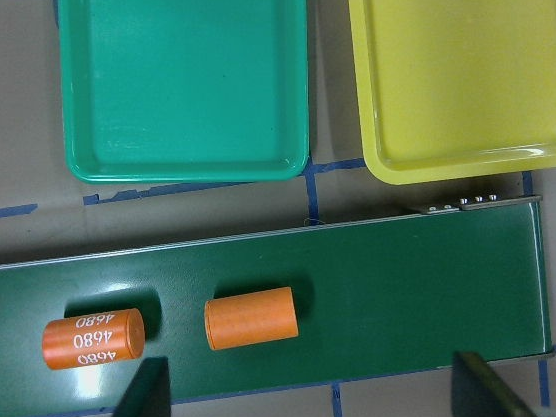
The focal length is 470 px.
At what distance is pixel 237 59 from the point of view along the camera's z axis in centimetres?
49.4

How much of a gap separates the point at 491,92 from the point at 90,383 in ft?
1.682

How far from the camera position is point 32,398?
0.462 meters

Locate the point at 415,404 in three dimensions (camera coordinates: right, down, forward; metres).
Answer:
(0.155, 0.221, 0.532)

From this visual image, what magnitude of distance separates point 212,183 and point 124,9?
0.207m

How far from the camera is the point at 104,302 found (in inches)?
17.89

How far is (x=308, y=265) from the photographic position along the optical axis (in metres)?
0.448

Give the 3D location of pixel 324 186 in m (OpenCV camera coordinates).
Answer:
(0.051, -0.024, 0.509)

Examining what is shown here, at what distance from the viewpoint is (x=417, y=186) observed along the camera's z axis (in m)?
0.510

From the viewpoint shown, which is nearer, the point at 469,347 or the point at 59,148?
the point at 469,347

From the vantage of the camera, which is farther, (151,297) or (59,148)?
(59,148)

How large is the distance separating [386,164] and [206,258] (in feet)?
0.687

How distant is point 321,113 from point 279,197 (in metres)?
0.102

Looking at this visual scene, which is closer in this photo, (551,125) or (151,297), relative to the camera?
(151,297)

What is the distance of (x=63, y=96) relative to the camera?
1.566 ft

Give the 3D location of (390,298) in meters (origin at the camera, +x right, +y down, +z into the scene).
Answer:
(0.108, 0.086, 0.450)

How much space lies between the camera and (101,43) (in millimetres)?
491

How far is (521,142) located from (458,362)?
436 mm

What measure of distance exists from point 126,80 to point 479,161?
381 millimetres

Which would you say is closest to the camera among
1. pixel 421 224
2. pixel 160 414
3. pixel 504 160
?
pixel 160 414

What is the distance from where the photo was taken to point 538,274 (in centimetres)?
44.8

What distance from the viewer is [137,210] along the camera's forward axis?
0.511m

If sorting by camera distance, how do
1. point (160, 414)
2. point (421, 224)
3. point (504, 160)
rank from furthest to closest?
1. point (504, 160)
2. point (421, 224)
3. point (160, 414)
